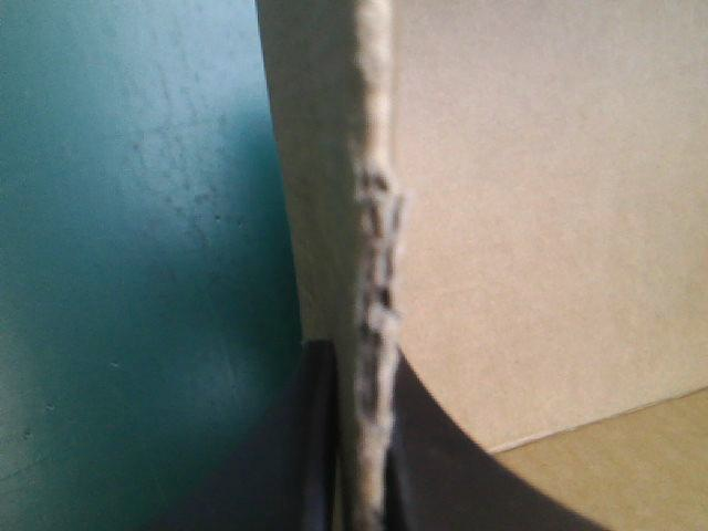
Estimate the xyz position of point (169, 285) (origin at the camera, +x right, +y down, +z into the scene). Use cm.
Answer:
(-8.1, 2.2, 24.9)

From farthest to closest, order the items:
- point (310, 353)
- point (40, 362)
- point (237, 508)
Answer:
1. point (40, 362)
2. point (310, 353)
3. point (237, 508)

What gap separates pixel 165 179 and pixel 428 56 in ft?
0.479

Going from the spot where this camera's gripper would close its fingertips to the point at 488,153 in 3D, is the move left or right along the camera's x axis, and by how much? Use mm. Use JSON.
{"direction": "right", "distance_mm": 39}

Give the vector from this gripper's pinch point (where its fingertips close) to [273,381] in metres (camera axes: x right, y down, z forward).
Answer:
(-0.038, 0.037, 0.141)

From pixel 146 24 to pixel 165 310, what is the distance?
0.129 m

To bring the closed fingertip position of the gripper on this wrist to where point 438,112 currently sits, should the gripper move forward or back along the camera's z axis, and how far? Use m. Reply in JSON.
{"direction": "forward", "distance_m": 0.034}

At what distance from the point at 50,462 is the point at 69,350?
4.8 cm

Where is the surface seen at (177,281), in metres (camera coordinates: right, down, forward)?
(-0.078, 0.020, 0.249)

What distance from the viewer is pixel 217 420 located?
254 millimetres

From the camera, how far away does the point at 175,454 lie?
0.248 metres

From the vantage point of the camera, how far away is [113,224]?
243mm

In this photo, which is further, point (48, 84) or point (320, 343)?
point (48, 84)

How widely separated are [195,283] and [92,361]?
0.054 m

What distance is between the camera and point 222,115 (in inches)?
10.10

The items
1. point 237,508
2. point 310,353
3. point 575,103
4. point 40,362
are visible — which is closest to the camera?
point 237,508

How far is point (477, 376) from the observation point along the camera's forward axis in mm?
180

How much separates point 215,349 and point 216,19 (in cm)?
15.3

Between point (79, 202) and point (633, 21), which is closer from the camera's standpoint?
point (633, 21)

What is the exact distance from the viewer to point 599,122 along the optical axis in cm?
16.6

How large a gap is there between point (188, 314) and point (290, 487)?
7.69 inches

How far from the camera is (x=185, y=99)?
0.828 ft

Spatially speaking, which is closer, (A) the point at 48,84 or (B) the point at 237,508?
(B) the point at 237,508

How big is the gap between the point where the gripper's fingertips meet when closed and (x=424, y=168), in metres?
0.067

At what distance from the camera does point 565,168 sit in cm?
16.7

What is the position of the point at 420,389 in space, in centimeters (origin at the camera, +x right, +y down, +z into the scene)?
(1.2, 2.6, 9.4)

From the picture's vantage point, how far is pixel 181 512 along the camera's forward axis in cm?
6.1
